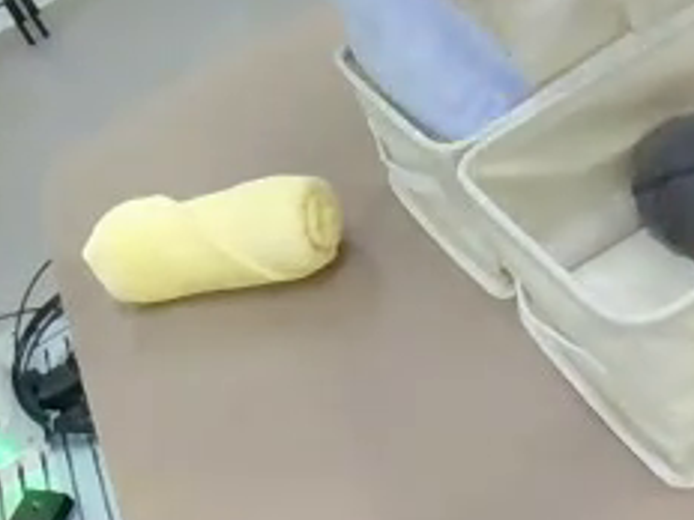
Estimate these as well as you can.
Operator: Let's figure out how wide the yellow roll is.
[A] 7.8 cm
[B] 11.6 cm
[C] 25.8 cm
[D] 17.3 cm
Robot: [A] 7.8 cm
